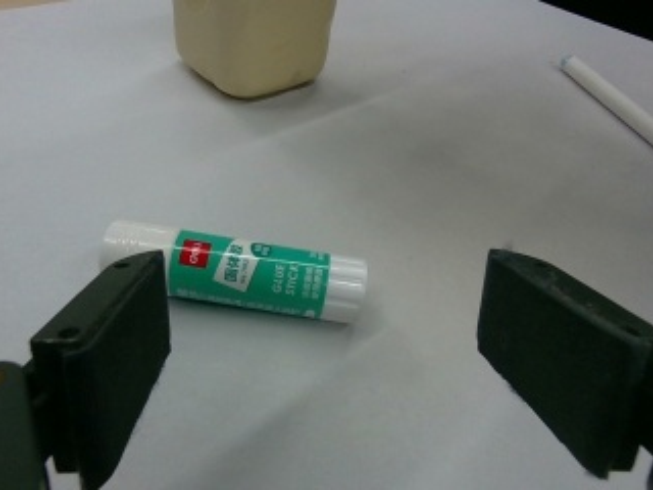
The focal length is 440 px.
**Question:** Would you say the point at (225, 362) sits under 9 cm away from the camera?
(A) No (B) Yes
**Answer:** A

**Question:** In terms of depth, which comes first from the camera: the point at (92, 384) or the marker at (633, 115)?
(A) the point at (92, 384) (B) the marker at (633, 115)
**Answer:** A

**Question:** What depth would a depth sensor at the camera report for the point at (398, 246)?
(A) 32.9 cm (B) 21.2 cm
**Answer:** B

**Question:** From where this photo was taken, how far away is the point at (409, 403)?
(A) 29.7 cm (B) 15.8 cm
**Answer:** B

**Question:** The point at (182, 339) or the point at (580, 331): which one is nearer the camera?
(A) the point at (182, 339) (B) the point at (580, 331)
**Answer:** B

